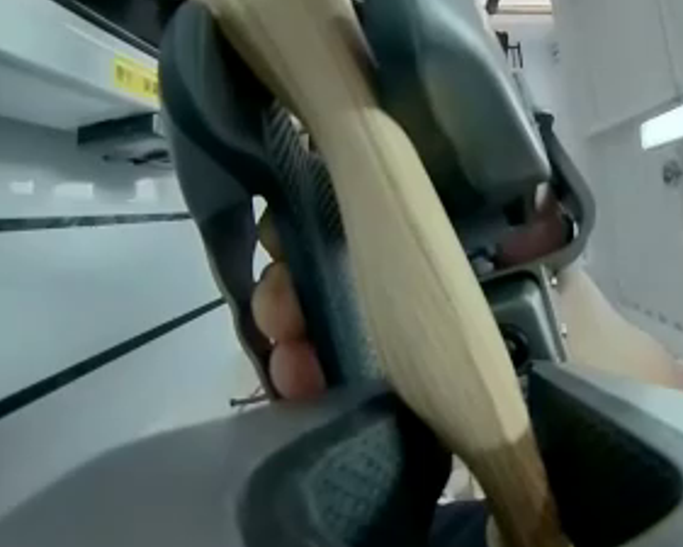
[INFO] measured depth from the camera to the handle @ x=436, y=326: 7.7 cm
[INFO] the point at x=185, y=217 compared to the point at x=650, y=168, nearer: The point at x=185, y=217
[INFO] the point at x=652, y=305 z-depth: 224.6 cm
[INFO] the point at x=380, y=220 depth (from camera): 7.7 cm
